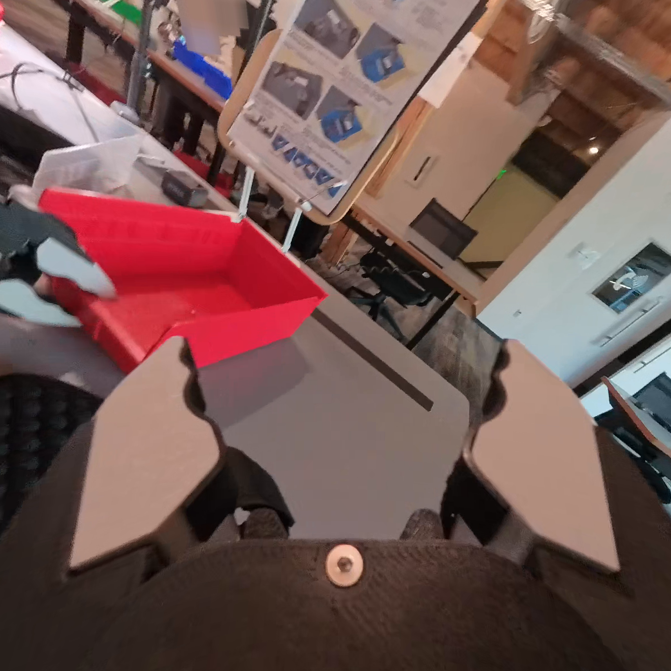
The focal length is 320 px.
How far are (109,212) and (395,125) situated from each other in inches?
18.96

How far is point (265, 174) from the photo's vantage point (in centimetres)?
65.4

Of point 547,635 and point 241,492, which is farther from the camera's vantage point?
point 241,492

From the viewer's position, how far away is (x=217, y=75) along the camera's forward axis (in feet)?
7.087

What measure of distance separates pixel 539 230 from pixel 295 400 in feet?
17.925

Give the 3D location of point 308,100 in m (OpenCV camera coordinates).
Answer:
(-0.051, -0.443, 0.622)

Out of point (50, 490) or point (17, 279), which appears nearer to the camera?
point (50, 490)

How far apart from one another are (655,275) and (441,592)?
5287 mm

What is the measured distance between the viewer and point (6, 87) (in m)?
0.533

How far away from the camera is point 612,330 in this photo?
13.047ft

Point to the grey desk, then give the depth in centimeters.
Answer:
(335, 440), 43.0 centimeters

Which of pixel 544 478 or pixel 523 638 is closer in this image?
pixel 523 638

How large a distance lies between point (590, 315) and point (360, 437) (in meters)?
4.859

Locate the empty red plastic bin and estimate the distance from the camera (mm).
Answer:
[196,273], 544 mm

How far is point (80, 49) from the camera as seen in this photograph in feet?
8.685

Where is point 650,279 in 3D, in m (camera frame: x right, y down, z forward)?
(3.760, -0.654, 3.686)

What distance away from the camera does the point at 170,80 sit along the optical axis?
2.156 metres

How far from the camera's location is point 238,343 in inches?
16.49

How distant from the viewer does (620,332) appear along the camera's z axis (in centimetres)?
394.6
